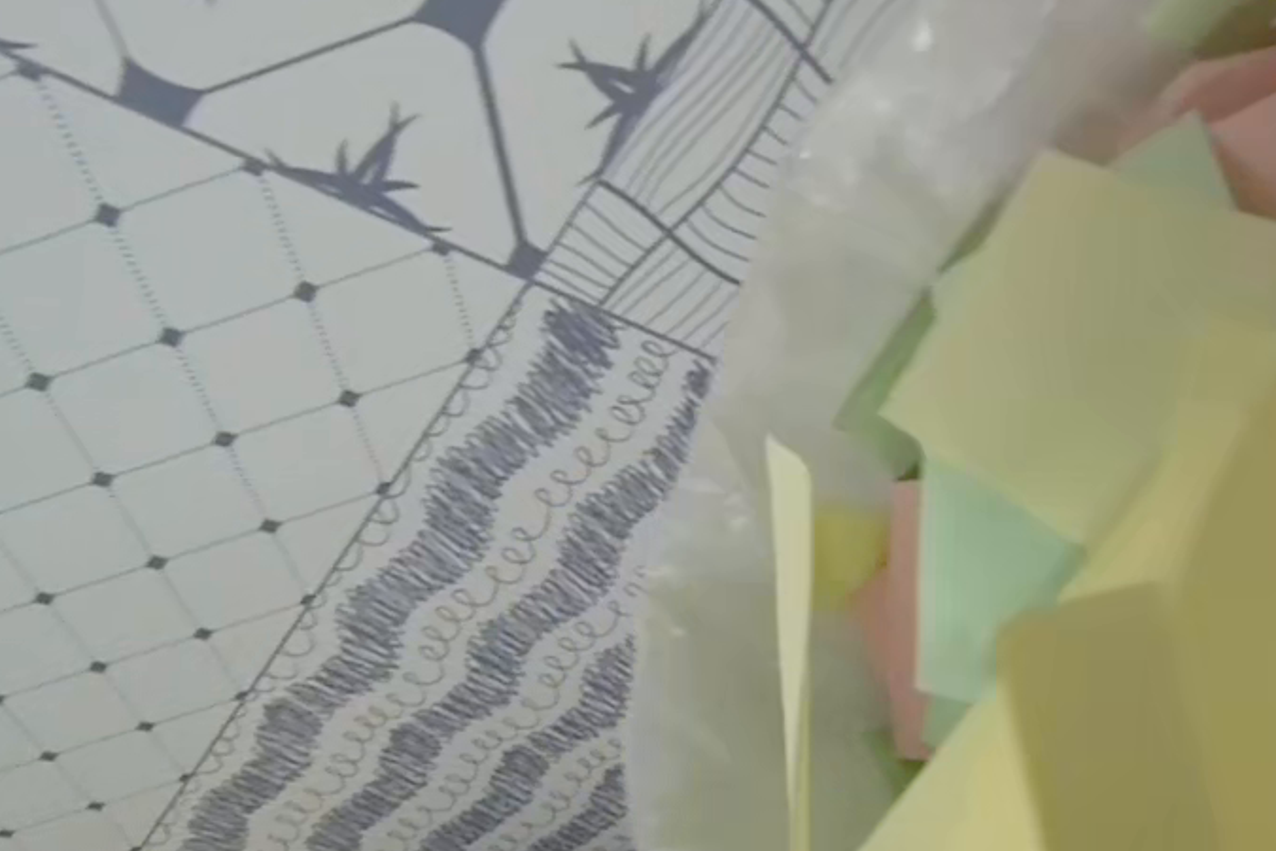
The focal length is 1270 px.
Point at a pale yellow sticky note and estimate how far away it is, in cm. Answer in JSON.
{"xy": [1106, 263], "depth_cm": 20.1}
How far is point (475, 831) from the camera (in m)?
0.650
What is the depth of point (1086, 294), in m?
0.201
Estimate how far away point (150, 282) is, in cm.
37.3
